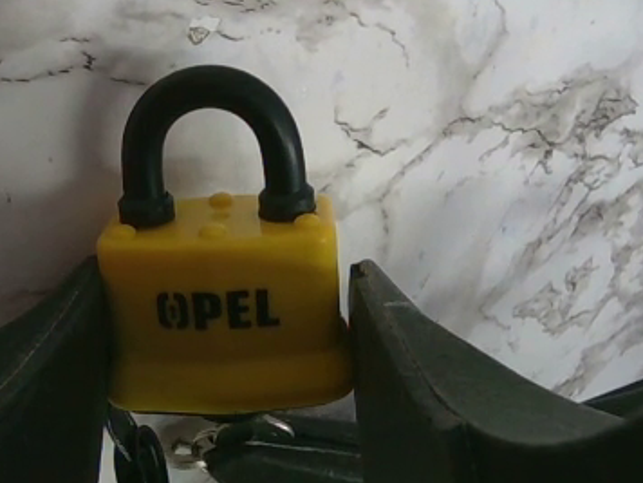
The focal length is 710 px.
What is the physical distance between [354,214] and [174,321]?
3.48 inches

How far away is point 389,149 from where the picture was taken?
0.658ft

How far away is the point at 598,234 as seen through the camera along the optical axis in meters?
0.345

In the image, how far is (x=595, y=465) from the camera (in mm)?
44

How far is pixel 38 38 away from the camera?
117 millimetres

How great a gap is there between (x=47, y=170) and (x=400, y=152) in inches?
4.20

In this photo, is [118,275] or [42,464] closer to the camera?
[42,464]

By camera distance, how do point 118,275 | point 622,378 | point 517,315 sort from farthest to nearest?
point 622,378
point 517,315
point 118,275

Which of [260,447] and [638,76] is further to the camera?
[638,76]

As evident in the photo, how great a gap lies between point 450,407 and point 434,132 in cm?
14.6

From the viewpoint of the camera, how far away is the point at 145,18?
0.129m

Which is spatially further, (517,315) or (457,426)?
(517,315)

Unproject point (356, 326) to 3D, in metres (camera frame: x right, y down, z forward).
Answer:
(0.006, 0.014, 0.124)

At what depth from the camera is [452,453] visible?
64mm

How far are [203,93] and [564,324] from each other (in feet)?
0.960

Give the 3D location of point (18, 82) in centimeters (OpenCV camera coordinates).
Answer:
(-5.3, -2.8, 11.8)

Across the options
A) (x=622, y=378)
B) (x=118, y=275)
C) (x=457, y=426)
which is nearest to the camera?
(x=457, y=426)

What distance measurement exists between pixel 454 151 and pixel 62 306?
0.475 feet

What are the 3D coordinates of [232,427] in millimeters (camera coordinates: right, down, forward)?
(-22, 45, 174)

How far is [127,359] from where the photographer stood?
0.422ft

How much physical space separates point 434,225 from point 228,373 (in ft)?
0.405

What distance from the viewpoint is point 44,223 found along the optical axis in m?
0.135

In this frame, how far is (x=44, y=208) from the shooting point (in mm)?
133
